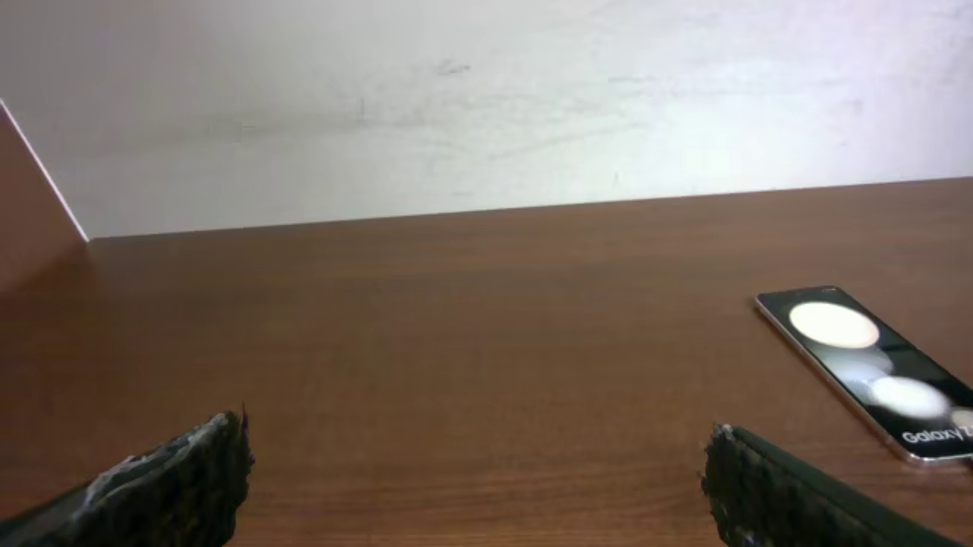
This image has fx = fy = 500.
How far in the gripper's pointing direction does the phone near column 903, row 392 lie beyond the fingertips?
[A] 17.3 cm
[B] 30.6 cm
A

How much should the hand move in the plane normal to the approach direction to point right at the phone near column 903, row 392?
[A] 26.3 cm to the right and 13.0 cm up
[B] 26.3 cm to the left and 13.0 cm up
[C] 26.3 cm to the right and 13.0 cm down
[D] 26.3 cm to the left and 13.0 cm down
C

